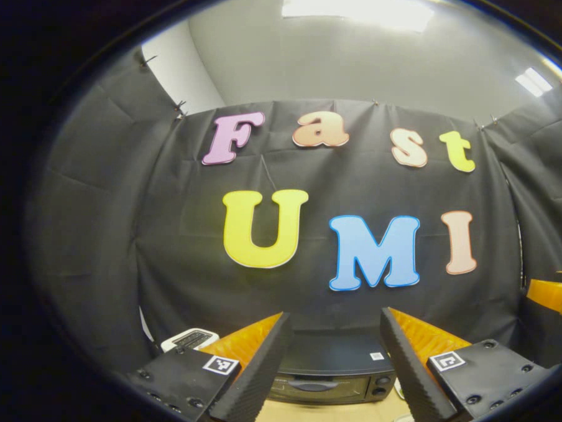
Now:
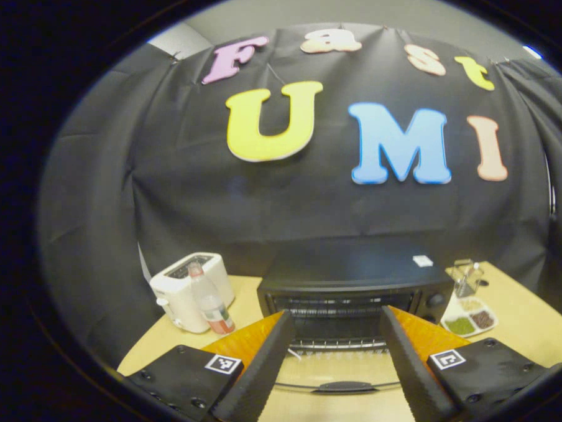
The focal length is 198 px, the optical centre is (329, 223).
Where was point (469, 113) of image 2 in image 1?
[444, 209]
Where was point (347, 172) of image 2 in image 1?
[326, 282]
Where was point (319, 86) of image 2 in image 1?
[304, 195]
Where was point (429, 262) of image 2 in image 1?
[381, 357]
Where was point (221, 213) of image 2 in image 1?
[217, 301]
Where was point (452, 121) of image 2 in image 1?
[425, 221]
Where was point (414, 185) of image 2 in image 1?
[384, 288]
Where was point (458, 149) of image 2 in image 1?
[429, 250]
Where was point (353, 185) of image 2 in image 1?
[330, 292]
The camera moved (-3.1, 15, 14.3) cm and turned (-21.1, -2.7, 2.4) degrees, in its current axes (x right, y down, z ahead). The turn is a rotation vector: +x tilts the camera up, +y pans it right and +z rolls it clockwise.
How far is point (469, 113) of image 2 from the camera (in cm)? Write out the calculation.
Same point in image 1: (444, 209)
Lens distortion: too large to triangulate
Depth ≈ 53.0 cm
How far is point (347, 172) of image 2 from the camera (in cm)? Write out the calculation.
Same point in image 1: (326, 282)
Lens distortion: too large to triangulate
Depth ≈ 60.7 cm
